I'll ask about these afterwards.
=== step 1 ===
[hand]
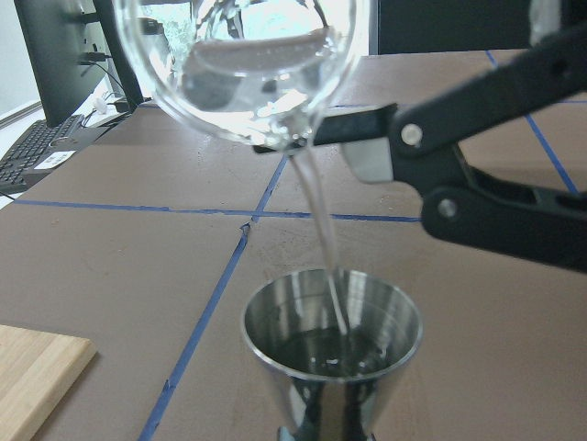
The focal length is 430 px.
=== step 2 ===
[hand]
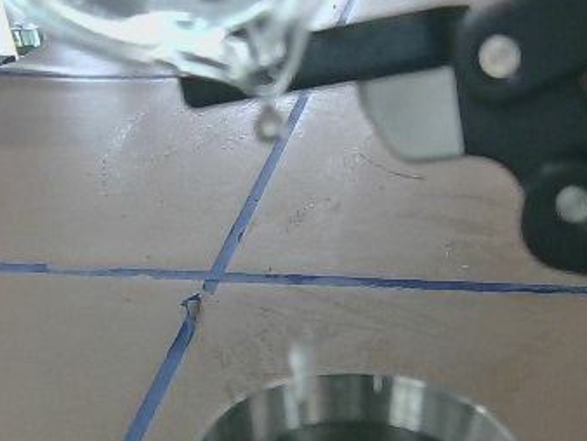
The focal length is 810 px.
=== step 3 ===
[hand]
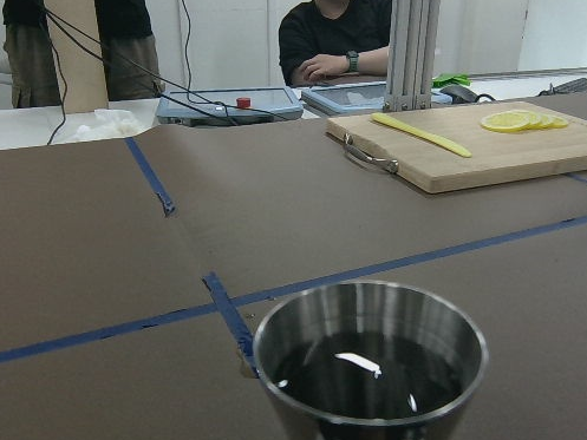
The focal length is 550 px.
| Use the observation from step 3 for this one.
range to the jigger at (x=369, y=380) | 18.5 cm |
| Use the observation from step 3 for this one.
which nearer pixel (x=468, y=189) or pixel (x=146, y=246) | Pixel (x=146, y=246) |
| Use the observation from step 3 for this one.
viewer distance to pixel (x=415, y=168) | 53.2 cm |
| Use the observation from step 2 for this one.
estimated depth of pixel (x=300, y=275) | 55.9 cm |
